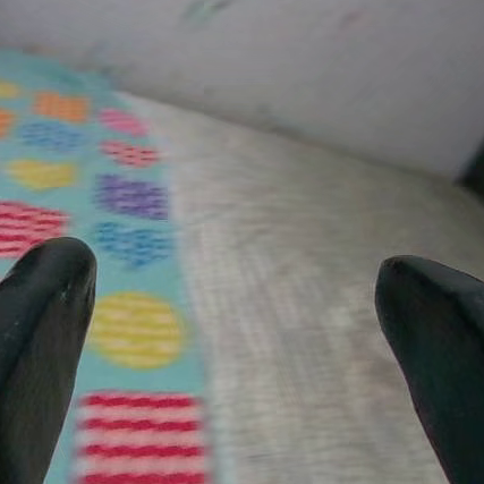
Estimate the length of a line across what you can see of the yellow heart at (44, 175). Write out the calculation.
True size: about 11.2 cm
Edge pixels: (10, 175), (76, 175)
Size in the image = 76 - 10 = 66 px
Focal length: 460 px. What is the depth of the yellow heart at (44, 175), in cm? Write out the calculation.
Distance = focal length * true size / size in the image = 460 * 11.2 / 66 = 78.1 cm
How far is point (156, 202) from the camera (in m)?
0.858
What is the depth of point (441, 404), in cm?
7.7
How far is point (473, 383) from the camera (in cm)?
6.9
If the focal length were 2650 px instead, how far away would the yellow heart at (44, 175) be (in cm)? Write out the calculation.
Distance = focal length * true size / size in the image = 2650 * 11.2 / 66 = 449.7 cm
